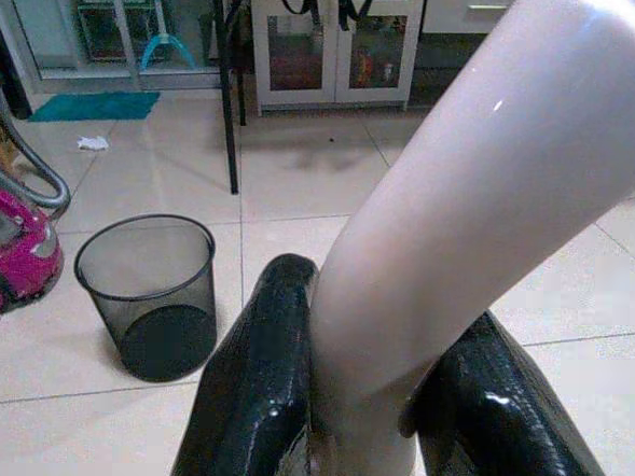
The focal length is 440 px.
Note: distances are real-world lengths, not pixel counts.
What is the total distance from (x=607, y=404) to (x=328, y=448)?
36.29 inches

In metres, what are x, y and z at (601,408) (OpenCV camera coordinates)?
(0.506, 0.305, 0.778)

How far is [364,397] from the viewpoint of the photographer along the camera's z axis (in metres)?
0.065

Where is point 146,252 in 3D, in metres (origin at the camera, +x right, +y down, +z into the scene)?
(-0.336, 0.028, 0.856)

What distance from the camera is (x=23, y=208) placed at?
939mm

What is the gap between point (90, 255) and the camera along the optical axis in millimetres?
767

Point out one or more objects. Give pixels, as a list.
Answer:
- dustpan handle [482,185]

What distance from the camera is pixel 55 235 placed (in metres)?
1.038

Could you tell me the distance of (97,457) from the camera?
27.90 inches

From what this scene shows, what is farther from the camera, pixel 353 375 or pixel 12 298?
pixel 12 298

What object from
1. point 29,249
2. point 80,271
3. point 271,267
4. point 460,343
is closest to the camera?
point 460,343

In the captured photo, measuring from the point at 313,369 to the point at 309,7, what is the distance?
1063 millimetres

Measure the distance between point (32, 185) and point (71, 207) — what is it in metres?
0.206

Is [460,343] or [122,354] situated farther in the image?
[122,354]

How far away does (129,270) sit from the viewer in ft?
2.807

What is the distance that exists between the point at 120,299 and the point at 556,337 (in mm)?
841

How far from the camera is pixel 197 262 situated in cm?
84.7

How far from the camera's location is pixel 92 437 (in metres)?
0.734
